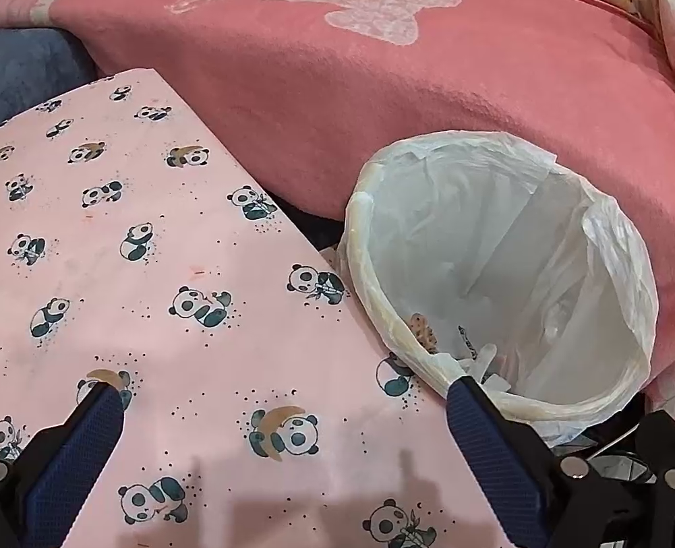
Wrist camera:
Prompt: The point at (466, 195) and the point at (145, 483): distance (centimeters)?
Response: about 34.9 centimeters

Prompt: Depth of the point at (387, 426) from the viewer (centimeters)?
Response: about 20.3 centimeters

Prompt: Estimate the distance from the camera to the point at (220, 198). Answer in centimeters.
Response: about 28.4 centimeters

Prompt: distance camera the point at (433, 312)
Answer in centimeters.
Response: about 47.6 centimeters

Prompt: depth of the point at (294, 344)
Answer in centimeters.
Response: about 22.5 centimeters

